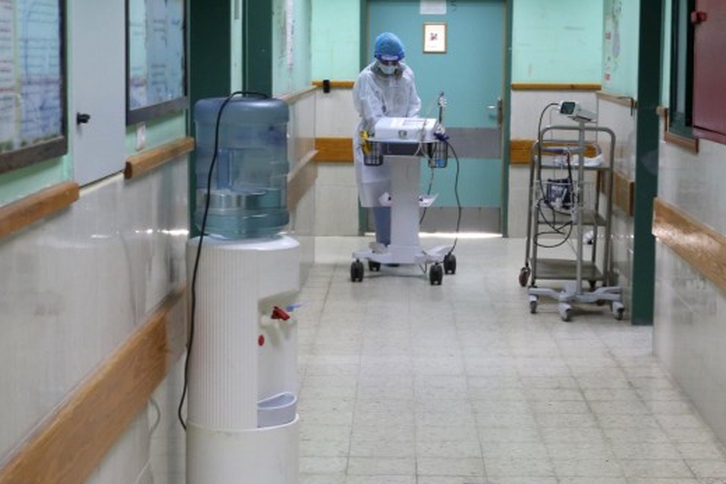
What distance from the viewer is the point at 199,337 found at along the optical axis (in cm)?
444

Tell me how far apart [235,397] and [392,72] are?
259 inches

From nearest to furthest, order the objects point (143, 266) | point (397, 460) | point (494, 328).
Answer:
point (143, 266), point (397, 460), point (494, 328)

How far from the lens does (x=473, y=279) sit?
10625 millimetres

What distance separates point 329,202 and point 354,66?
1.21 m

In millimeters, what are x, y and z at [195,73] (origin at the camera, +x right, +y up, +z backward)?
(-703, 708, -6253)

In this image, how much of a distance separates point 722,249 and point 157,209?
8.44 ft

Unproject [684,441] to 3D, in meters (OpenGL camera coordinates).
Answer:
(1.38, -0.85, -6.22)

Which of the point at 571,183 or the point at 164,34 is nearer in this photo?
the point at 164,34

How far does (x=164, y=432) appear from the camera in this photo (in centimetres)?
448

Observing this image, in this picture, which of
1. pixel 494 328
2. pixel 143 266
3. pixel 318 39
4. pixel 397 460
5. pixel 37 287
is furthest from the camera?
pixel 318 39

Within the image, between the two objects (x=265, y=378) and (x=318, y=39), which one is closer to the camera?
(x=265, y=378)

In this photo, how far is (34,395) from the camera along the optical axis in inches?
118

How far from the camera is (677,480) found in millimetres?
5631

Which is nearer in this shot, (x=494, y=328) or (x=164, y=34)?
(x=164, y=34)

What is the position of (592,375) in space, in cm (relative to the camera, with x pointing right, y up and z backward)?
(117, -68, -746)

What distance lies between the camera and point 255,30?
806cm

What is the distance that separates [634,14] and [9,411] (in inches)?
264

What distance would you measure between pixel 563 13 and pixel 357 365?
620cm

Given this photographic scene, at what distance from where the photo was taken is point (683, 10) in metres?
6.84

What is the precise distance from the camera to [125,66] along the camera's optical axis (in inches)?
158

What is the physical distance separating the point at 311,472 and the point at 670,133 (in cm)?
275

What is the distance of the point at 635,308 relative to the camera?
8.86m
